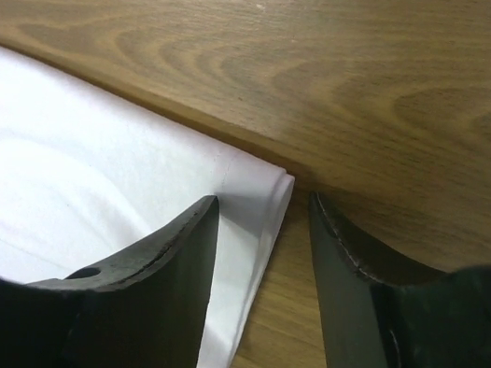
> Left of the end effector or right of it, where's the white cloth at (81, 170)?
Left, no doubt.
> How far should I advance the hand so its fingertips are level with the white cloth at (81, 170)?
3.4cm along the approach axis.
